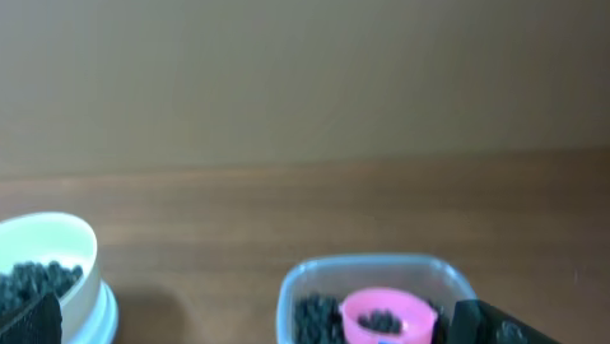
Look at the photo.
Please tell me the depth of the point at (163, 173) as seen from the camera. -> 66.8 centimeters.
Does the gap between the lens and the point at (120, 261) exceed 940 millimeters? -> No.
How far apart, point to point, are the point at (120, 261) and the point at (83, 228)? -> 11.4 centimeters.
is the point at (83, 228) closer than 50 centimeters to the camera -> Yes.
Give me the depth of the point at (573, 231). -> 51.9 centimeters.
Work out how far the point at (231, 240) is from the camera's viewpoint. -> 52.5 centimeters.
